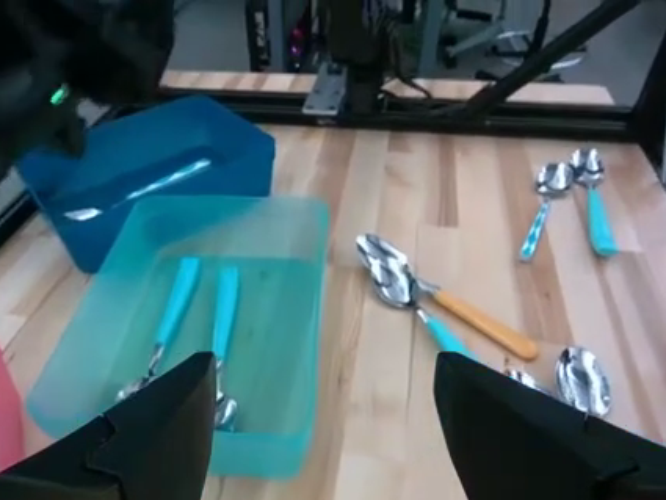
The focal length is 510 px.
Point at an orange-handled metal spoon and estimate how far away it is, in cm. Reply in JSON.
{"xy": [464, 311], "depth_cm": 44.3}
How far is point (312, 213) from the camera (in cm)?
48.2
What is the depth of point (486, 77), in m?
2.533
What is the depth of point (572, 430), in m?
0.070
